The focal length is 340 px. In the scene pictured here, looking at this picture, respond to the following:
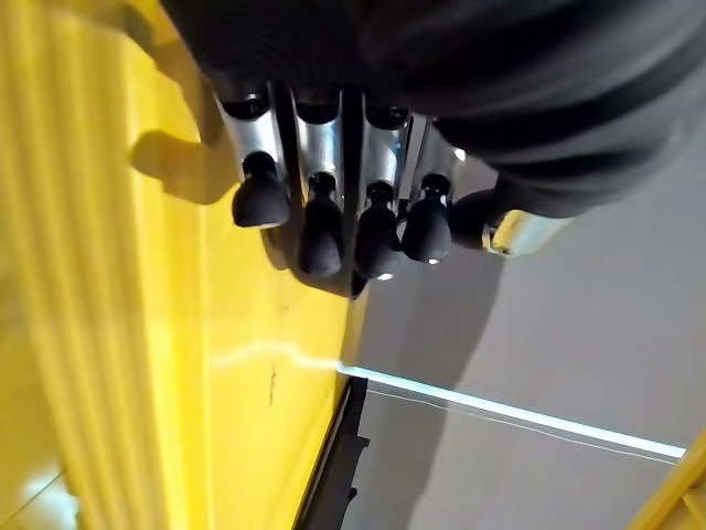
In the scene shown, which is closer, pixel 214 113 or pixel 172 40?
pixel 172 40

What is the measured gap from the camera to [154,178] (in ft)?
0.332

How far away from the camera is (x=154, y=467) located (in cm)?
13.7

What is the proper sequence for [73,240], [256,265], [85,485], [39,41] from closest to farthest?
1. [39,41]
2. [73,240]
3. [85,485]
4. [256,265]

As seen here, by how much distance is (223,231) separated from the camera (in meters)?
0.144

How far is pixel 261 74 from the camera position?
0.075 m

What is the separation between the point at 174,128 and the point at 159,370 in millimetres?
82

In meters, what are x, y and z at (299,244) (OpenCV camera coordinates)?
(-0.019, -0.013, 0.108)

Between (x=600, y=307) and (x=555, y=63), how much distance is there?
0.972 metres

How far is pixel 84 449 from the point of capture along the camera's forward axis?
0.128 m

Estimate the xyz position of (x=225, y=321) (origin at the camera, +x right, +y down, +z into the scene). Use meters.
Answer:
(-0.064, 0.018, 0.166)

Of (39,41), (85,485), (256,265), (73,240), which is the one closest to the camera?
(39,41)

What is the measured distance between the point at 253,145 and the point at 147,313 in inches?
2.49

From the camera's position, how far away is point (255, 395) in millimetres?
226

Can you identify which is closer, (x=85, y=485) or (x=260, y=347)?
(x=85, y=485)

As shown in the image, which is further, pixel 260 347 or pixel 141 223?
pixel 260 347

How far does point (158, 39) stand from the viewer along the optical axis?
0.293 feet

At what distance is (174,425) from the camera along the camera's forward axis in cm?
14.0

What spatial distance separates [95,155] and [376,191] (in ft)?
0.256

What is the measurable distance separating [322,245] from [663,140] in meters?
0.080

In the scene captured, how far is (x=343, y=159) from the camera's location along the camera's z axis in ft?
0.360

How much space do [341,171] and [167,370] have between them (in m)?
0.095

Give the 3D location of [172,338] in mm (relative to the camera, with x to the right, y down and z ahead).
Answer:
(-69, 20, 128)
